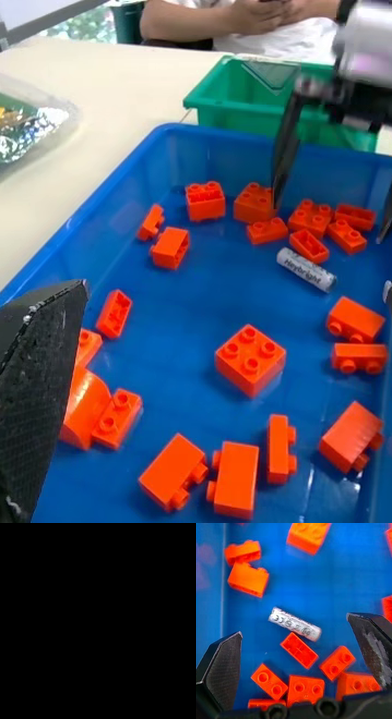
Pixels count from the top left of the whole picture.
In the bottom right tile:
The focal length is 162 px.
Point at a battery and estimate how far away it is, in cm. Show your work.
Pixel: (294, 624)
Opposite edges: (271, 613), (319, 636)
Apparent size = sqrt((319 - 271)**2 + (636 - 613)**2) = 53 px
Real size ~ 4.8 cm
Distance from the camera = focal length * real size / apparent size = 162 * 4.8 / 53 = 14.7 cm
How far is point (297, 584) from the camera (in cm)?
15.7
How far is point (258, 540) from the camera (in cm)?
15.6
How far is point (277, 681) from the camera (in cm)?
13.6
